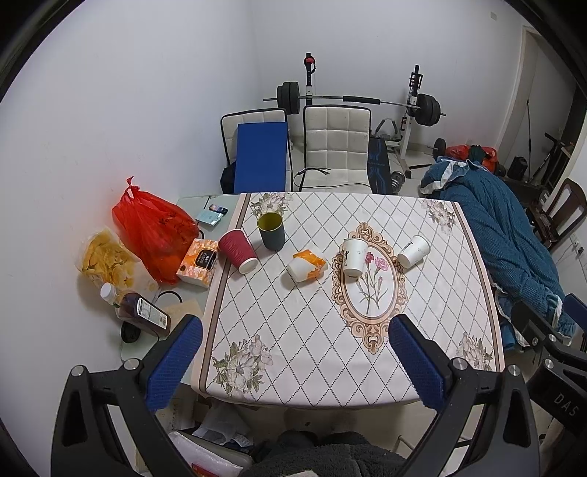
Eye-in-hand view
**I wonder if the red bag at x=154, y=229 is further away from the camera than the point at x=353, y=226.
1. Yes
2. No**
2

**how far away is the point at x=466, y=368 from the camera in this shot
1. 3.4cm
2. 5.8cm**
2

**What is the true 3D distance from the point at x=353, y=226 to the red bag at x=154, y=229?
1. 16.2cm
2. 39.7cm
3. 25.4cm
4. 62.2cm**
4

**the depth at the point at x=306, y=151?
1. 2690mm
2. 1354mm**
2

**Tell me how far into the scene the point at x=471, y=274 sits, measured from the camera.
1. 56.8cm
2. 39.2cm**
1

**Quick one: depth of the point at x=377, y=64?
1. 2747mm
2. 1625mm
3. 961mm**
2

